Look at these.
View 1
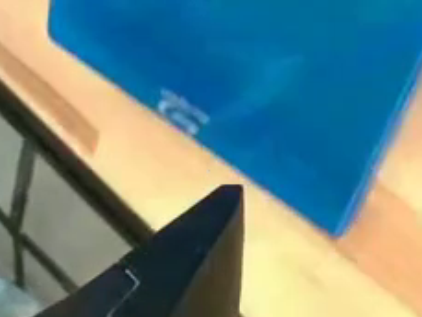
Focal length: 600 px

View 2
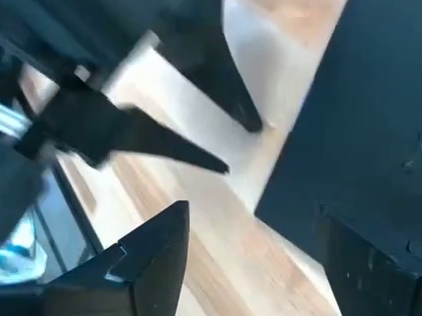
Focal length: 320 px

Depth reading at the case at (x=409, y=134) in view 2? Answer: 134 millimetres.
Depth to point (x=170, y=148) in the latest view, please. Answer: 166 millimetres.
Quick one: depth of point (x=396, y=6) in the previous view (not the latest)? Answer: 145 millimetres.
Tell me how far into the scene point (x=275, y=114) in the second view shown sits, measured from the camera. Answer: 178 millimetres.
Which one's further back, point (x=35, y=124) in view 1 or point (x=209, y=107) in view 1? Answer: Point (x=35, y=124) in view 1.
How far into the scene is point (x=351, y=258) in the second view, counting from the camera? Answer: 78 millimetres.
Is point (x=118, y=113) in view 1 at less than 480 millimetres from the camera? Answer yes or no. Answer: Yes.
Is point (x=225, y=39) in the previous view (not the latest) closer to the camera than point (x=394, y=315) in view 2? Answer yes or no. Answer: No.
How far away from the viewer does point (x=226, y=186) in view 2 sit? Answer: 198 millimetres.
